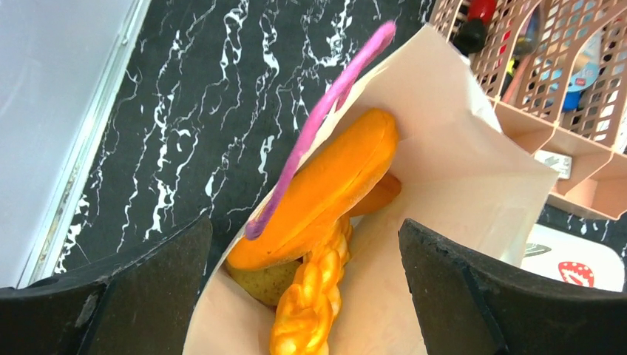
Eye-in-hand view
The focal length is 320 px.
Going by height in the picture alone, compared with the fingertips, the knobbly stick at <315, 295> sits lower.
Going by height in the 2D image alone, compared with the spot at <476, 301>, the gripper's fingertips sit higher.
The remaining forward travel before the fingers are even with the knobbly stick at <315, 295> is 0.4 in.
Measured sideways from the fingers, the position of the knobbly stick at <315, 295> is 0.3 in to the right.
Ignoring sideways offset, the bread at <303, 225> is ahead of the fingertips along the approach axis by 2.6 in.
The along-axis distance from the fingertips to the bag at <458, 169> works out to 3.4 in.
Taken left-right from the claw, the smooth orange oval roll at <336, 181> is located 1.0 in to the right.
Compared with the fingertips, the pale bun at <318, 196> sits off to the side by 0.4 in to the right.
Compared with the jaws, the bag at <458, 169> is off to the right.
